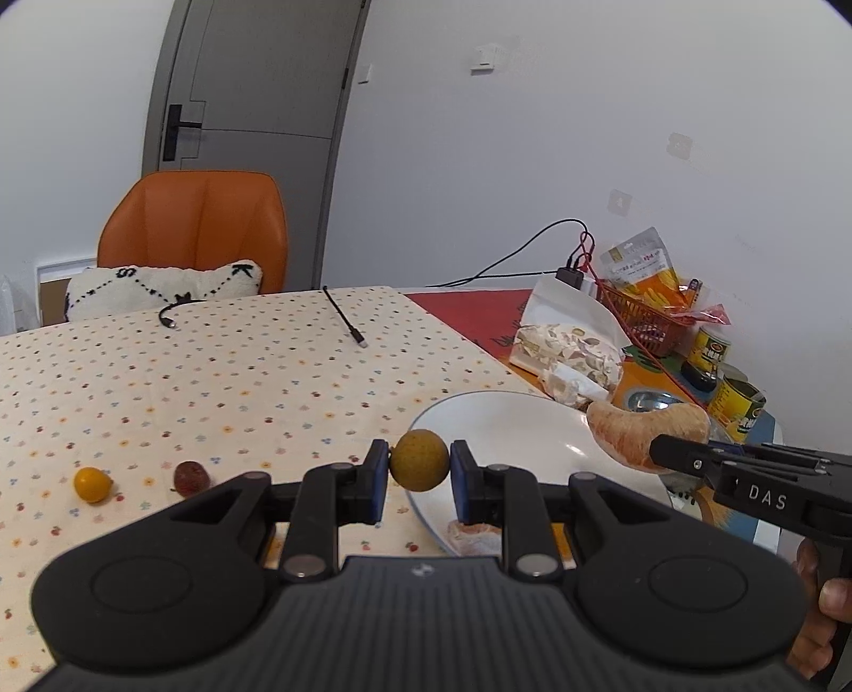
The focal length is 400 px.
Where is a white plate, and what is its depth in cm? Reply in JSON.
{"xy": [511, 426], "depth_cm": 32.8}
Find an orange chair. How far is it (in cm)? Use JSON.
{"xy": [197, 229], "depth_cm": 78.4}
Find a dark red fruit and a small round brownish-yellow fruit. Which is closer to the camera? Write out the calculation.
Dark red fruit: pixel (189, 478), depth ≈ 20.8 cm
Small round brownish-yellow fruit: pixel (419, 459), depth ≈ 13.9 cm
Comparison: 13.9 < 20.8
Closer: small round brownish-yellow fruit
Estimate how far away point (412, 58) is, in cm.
116.2
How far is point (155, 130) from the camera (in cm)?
107.7
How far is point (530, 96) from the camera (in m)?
0.87
